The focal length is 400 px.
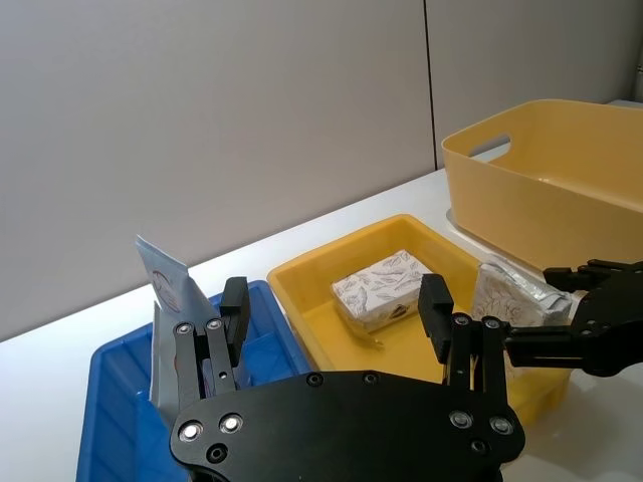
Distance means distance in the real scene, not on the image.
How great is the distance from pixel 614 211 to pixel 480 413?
27.6cm

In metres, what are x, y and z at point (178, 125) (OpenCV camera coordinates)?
(-0.165, -0.136, 0.457)

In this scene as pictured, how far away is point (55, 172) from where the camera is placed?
1.387ft

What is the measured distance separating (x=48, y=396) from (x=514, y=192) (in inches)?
20.44

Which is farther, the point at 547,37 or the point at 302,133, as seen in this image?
the point at 547,37

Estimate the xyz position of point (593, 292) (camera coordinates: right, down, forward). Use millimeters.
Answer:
(154, 29, 221)

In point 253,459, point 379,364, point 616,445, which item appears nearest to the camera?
point 253,459

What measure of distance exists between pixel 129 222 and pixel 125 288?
0.102 m

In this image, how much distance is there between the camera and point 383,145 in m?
0.606

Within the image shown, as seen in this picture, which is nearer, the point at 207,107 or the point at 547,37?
the point at 207,107

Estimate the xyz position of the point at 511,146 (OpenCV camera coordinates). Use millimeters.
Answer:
(258, -129, 530)

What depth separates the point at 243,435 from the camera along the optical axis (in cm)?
10.3

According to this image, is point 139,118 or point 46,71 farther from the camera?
point 139,118

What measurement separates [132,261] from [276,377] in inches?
10.58

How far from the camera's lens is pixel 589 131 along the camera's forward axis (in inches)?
18.54

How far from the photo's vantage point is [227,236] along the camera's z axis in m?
0.566

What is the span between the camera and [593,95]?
0.757m

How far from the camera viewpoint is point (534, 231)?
37.5 centimetres

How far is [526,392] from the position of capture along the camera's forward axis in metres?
0.249

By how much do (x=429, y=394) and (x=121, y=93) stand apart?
17.12 inches

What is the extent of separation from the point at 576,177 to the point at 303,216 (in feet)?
1.229

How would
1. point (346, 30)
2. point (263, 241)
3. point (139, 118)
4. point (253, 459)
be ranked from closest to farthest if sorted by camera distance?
point (253, 459)
point (139, 118)
point (346, 30)
point (263, 241)

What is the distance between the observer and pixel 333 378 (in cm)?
11.9
